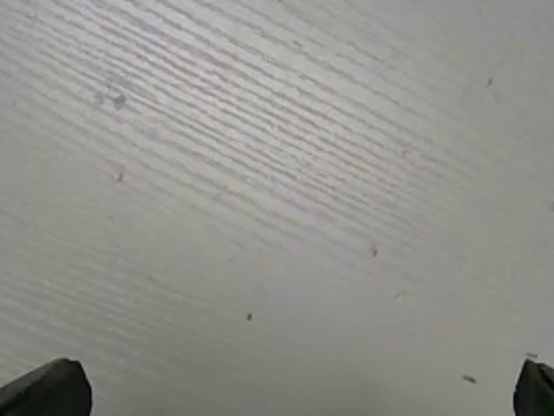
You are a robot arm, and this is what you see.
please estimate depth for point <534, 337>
25.2 cm
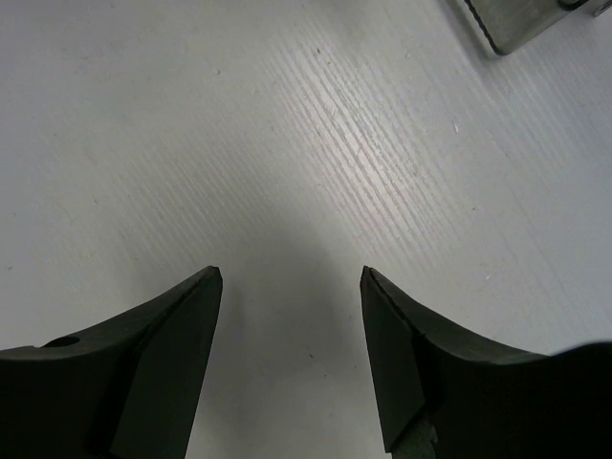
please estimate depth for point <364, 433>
21.3 cm
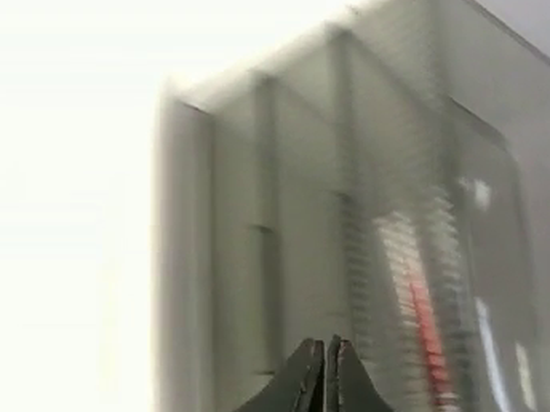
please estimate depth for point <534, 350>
36.6 cm
